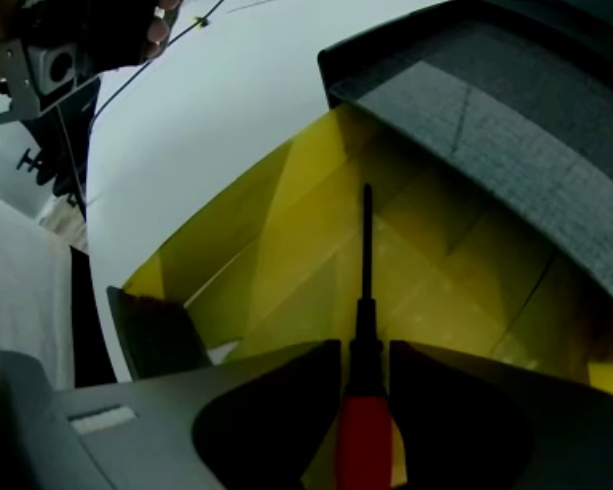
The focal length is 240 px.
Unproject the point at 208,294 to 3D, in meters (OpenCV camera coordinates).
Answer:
(-0.063, 0.032, 0.155)

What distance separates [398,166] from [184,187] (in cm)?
17.9

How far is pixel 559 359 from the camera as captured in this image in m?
0.076

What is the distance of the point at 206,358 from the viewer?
139 millimetres

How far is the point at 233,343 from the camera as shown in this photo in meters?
0.140

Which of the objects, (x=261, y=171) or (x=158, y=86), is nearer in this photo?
(x=261, y=171)

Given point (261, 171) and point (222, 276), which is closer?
point (261, 171)

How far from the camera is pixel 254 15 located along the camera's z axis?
0.373 metres

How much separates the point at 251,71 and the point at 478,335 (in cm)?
34.2

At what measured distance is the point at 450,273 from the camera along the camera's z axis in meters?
0.112

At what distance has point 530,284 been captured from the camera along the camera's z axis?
3.66 inches

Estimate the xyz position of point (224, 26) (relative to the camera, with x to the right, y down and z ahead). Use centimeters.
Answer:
(-19.4, -43.6, 38.9)

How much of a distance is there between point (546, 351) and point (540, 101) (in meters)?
0.131

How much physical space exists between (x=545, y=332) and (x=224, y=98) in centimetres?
34.6

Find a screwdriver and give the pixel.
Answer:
[363, 436]

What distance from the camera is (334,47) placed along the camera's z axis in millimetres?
93

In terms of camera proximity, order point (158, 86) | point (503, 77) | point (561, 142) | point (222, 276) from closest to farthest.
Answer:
point (561, 142)
point (503, 77)
point (222, 276)
point (158, 86)

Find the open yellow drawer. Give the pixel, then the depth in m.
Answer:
(268, 254), 0.151 m

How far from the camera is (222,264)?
0.509ft
